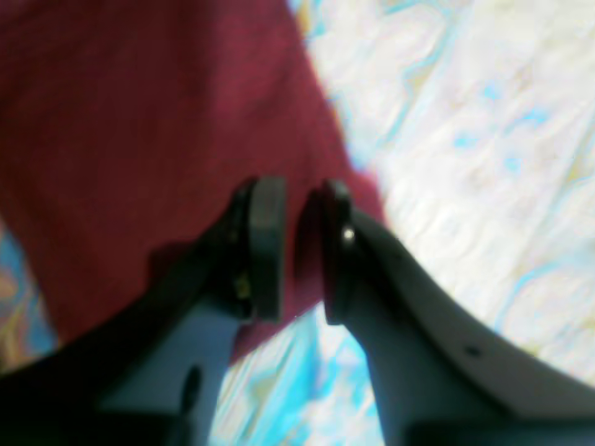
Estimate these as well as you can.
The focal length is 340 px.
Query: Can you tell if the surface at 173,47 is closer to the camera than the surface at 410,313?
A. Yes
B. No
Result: B
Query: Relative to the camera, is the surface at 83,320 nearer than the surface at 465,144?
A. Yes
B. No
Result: A
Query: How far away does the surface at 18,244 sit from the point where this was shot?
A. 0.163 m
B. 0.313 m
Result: A
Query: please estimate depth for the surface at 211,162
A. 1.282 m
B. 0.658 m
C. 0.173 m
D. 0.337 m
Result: C
